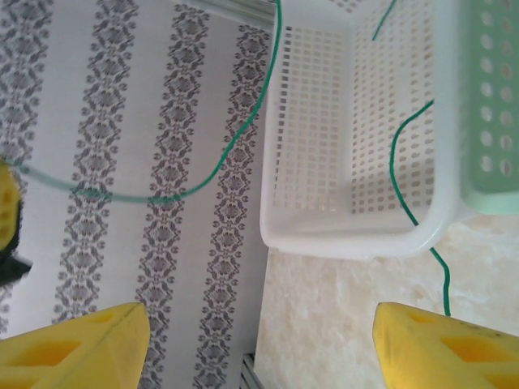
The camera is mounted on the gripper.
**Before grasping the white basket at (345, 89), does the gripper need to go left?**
No.

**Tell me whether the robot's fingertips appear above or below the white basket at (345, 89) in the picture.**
Below.

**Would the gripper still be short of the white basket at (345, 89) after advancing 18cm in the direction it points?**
Yes.

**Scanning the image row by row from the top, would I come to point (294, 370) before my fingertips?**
No.

